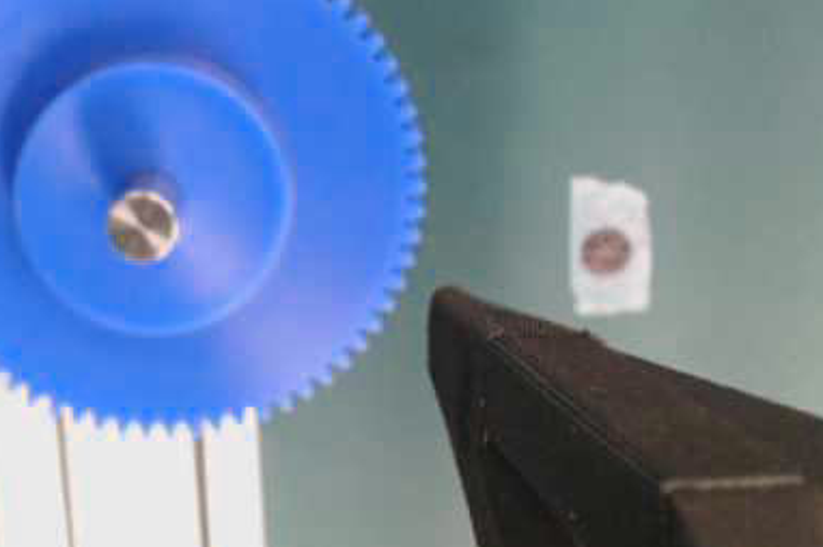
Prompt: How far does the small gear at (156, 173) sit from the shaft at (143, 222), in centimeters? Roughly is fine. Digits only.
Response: 2

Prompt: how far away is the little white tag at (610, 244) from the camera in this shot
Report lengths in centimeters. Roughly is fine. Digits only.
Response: 32

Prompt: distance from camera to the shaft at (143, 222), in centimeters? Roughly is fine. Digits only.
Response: 23

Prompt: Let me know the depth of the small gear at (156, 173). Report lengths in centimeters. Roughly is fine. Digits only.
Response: 25

